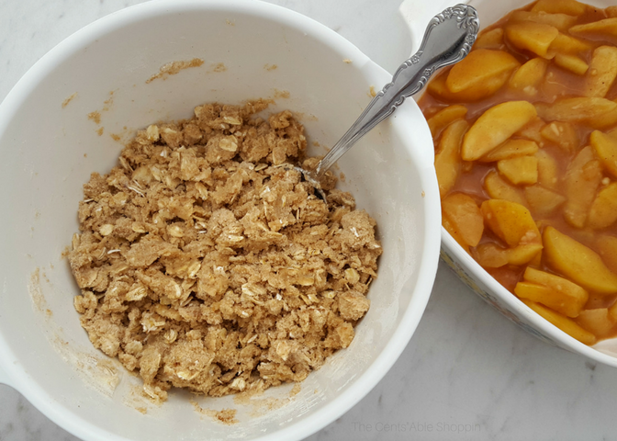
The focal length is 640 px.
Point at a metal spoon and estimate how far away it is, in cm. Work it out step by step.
Position in the image: (409, 80)
Edge pixels: (309, 181), (475, 10)
Span in the image = √((475 - 309)² + (181 - 10)²) = 238 px
Actual span ≈ 11.4 cm
Depth = focal length × actual span / span in the image = 640 × 11.4 / 238 = 30.7 cm
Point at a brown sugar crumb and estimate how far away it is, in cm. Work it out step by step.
Position in the image: (220, 254)
Edge pixels: (74, 238), (375, 274)
Span in the image = √((375 - 74)² + (274 - 238)²) = 303 px
Actual span ≈ 16.2 cm
Depth = focal length × actual span / span in the image = 640 × 16.2 / 303 = 34.2 cm
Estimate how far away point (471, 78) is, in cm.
36.8
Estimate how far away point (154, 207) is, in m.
0.35
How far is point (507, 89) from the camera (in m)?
0.38
